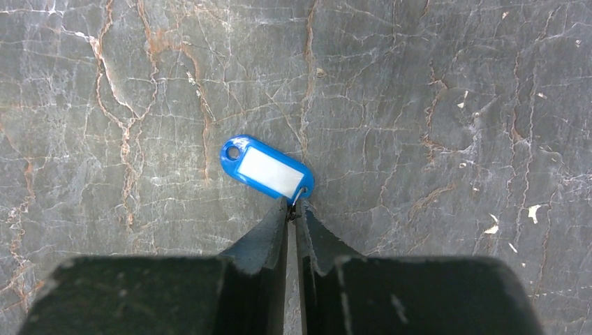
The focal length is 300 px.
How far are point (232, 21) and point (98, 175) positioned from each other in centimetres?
9.8

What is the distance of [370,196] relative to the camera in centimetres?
15.8

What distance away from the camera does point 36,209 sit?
0.147m

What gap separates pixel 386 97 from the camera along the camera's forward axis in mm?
150

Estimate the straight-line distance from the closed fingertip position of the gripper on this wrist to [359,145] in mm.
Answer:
45

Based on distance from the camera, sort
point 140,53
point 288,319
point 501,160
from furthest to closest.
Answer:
1. point 501,160
2. point 140,53
3. point 288,319

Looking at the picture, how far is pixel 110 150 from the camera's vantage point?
144 mm

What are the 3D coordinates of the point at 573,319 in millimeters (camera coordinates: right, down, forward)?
(167, 91, 180)

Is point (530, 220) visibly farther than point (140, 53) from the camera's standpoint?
Yes

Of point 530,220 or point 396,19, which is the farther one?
point 530,220

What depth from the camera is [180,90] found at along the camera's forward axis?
0.142m

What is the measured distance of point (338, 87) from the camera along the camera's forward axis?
14.7cm

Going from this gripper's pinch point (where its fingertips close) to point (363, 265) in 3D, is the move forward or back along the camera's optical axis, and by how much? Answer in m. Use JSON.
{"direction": "back", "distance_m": 0.117}

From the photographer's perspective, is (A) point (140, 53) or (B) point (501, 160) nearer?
(A) point (140, 53)

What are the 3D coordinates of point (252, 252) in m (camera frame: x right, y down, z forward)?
(-0.011, 0.022, 0.080)

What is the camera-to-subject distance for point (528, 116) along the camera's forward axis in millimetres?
156

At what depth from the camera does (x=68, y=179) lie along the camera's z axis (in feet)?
0.477

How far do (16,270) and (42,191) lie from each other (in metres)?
0.044

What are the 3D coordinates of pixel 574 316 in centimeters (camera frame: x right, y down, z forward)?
(16.7, 8.8, 18.0)

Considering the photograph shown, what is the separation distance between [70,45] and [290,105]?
0.338 feet

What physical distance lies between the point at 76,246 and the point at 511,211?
23.1 cm

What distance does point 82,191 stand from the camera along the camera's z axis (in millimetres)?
147

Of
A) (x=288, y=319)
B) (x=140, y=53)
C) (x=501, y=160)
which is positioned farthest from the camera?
(x=501, y=160)

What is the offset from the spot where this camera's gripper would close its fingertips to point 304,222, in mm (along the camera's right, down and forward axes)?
(5, 2, -43)

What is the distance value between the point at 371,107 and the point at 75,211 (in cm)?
15.6

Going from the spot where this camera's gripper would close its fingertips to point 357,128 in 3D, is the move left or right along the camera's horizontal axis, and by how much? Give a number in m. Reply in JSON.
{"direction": "right", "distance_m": 0.033}

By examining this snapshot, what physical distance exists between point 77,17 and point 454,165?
19.5 centimetres
